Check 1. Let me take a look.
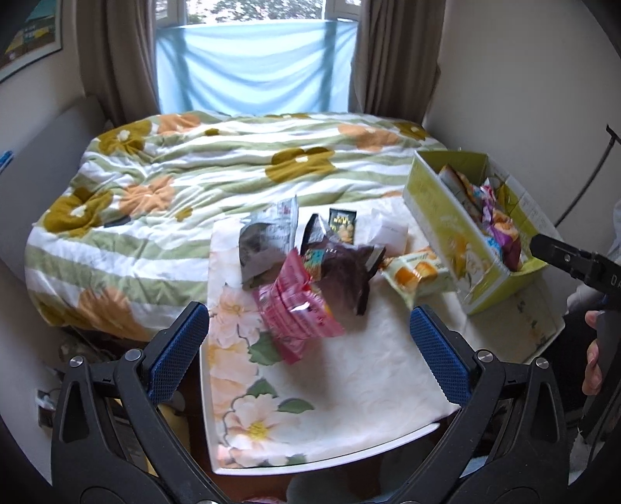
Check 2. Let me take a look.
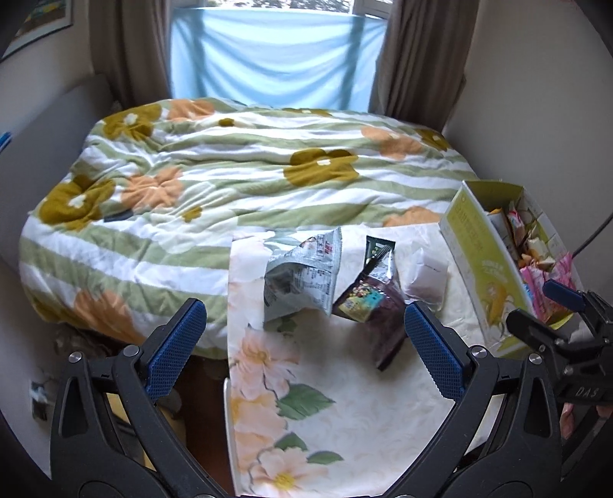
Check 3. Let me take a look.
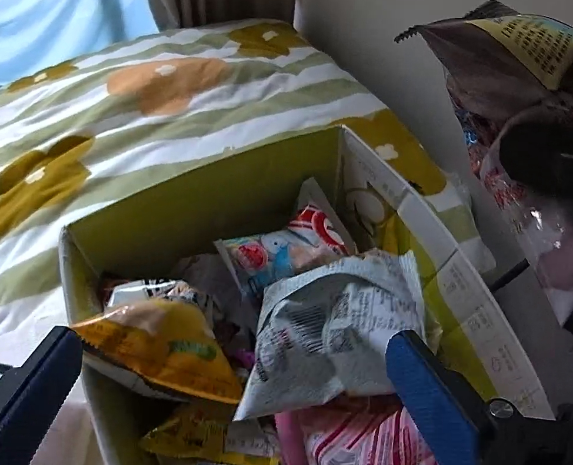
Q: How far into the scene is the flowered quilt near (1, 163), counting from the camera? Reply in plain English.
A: Estimated at 24.3 inches.
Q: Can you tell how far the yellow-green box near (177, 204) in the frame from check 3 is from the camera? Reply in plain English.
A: Looks like 10.7 inches.
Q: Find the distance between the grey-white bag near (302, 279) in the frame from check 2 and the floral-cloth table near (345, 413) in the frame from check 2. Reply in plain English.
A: They're about 7.1 inches apart.
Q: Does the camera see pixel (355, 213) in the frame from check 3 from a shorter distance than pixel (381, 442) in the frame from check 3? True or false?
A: false
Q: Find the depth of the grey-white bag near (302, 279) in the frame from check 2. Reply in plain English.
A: Estimated at 10.1 inches.
